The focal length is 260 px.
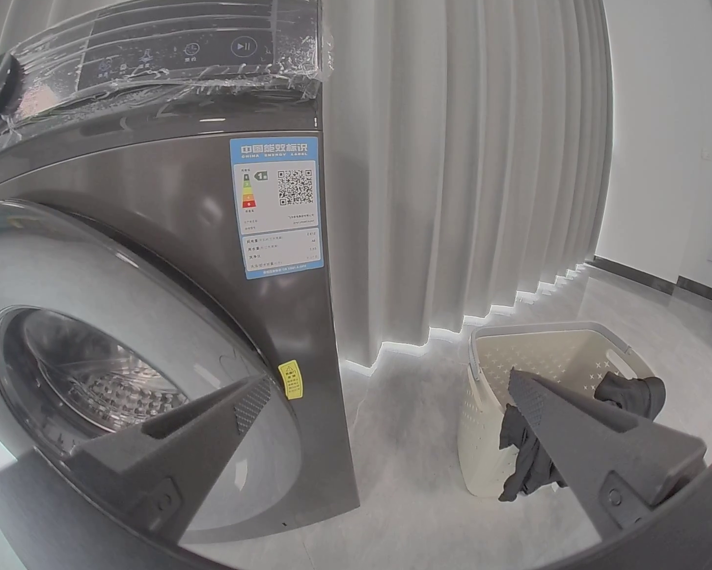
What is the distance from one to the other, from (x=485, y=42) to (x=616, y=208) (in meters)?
1.748

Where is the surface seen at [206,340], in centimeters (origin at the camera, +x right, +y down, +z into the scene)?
(-11.3, 4.4, 18.1)

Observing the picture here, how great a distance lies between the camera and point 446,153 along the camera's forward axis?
2.470 feet

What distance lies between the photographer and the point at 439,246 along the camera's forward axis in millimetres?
897

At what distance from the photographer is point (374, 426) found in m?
0.711

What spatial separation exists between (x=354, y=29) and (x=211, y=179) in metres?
0.642

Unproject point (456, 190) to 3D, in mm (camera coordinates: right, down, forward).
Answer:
(347, -323, 799)

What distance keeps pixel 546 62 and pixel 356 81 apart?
1.056m

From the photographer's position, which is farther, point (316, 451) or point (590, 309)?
point (590, 309)

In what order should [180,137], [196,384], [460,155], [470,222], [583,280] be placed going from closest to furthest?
[180,137] → [196,384] → [460,155] → [470,222] → [583,280]

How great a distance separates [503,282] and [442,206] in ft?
1.880

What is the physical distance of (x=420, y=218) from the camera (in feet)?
2.533

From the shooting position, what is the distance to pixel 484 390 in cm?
39.6

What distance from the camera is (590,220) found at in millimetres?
1353

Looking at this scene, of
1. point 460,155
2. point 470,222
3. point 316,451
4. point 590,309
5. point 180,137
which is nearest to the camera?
point 180,137

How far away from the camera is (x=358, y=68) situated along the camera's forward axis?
500 mm

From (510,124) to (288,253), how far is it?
100.1 cm

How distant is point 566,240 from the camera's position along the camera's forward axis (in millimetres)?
1247

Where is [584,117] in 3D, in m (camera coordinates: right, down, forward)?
(1.313, -0.931, 0.918)

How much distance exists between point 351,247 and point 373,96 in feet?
1.362

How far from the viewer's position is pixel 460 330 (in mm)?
1041

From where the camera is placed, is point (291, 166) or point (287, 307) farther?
point (287, 307)

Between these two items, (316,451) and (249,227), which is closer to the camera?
(249,227)
